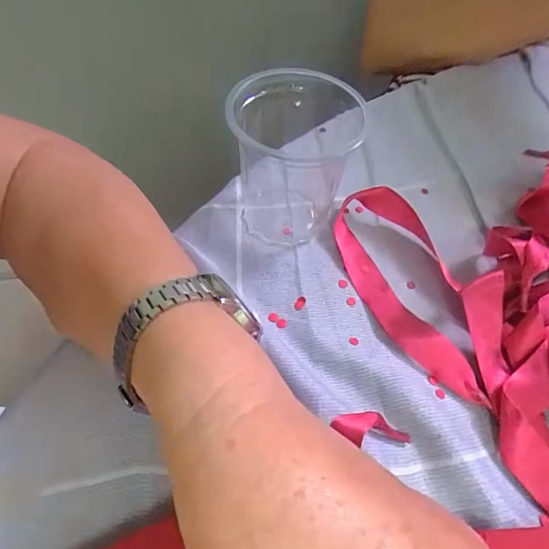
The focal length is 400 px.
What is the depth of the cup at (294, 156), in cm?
23.6
